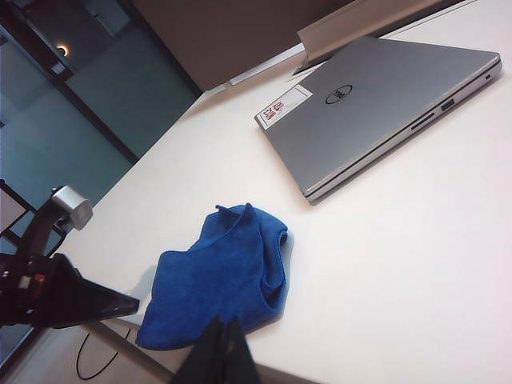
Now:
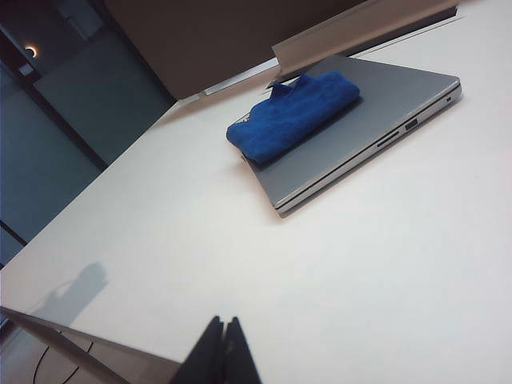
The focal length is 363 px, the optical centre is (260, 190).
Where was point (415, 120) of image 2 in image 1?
[452, 100]
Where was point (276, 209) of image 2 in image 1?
[306, 197]
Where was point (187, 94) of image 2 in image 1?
[213, 84]
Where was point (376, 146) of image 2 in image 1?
[410, 128]
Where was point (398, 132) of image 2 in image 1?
[434, 113]
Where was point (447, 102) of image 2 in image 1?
[486, 80]
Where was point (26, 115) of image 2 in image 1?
[60, 112]
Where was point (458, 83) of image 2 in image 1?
[497, 59]
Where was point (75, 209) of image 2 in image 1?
[110, 201]
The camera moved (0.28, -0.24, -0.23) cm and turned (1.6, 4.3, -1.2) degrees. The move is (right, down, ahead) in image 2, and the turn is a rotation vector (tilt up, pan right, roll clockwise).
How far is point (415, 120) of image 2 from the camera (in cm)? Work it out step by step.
Match in image 1: (452, 100)
Lens distortion: small
Corrected for the turn = (452, 100) rotated by (-1.6, -4.3, 1.2) degrees = (419, 117)
Disparity in x = 419 - 415 = 4 px, too small to triangulate
Depth: about 36.7 cm
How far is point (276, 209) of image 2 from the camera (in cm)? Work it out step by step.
Match in image 1: (306, 197)
Lens distortion: small
Corrected for the turn = (306, 197) rotated by (-1.6, -4.3, 1.2) degrees = (278, 208)
Disparity in x = 278 - 276 = 2 px, too small to triangulate
Depth: about 37.2 cm
